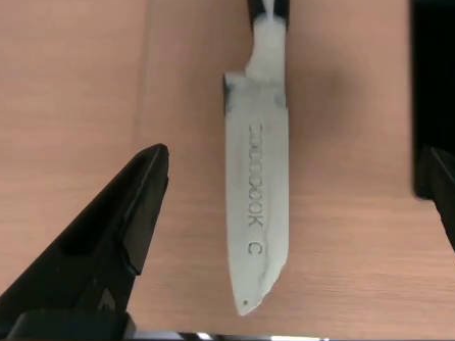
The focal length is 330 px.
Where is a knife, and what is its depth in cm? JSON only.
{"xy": [254, 87], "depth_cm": 23.1}
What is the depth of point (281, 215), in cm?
22.2
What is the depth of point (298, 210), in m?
0.232
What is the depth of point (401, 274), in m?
0.225
